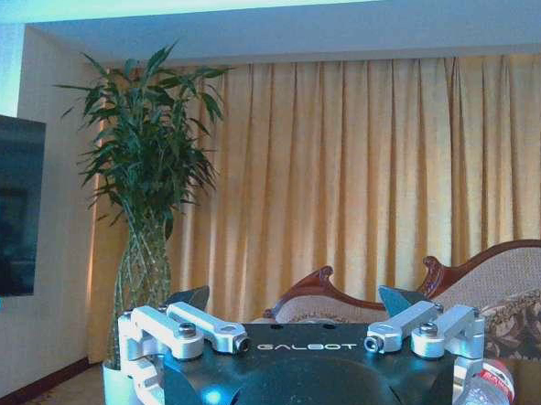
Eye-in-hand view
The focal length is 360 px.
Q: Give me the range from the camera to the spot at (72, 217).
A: That's 2.607 metres.
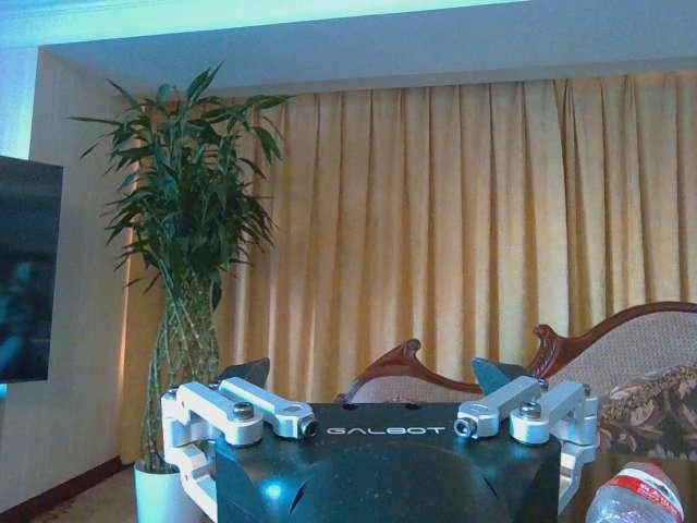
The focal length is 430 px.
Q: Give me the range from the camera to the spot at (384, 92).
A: That's 2.630 metres.
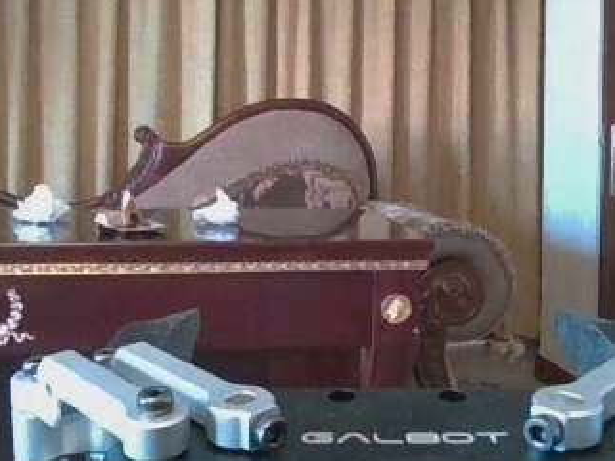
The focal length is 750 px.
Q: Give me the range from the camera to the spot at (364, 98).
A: That's 3.258 metres.
